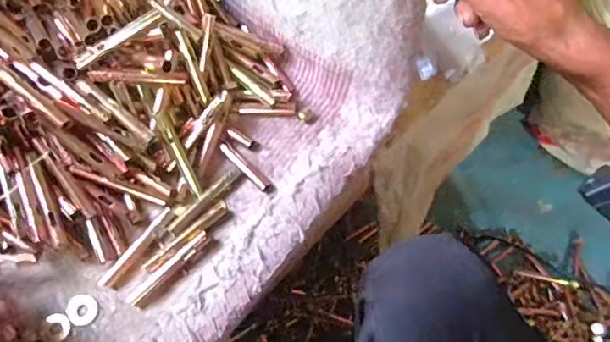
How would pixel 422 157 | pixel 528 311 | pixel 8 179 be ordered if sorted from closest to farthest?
pixel 8 179 → pixel 422 157 → pixel 528 311

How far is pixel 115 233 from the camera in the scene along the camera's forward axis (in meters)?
0.441

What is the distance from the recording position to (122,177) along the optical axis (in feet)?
1.446

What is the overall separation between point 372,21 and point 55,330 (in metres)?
0.381

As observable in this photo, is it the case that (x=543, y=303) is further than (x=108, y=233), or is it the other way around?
(x=543, y=303)

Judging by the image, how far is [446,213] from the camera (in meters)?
0.995

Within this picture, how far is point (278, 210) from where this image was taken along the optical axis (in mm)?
445

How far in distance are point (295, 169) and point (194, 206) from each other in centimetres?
9.9

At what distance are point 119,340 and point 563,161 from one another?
0.937 m

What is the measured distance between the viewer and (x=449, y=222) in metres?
0.986

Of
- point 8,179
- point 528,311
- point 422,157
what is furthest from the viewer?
point 528,311

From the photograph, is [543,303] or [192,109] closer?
[192,109]

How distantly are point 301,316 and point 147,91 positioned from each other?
497 millimetres

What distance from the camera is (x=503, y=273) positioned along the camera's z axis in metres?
0.934

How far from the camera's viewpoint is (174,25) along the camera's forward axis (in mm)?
444

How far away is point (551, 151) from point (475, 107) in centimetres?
52.5

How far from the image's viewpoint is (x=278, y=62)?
0.507 meters

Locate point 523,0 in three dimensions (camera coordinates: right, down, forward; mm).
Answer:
(146, -114, 330)

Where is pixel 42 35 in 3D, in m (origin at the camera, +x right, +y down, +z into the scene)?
(-0.241, -0.125, 0.453)

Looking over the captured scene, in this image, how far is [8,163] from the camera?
1.319ft

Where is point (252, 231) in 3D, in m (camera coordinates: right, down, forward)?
(-0.047, 0.054, 0.440)

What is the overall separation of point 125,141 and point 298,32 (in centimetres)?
18.3
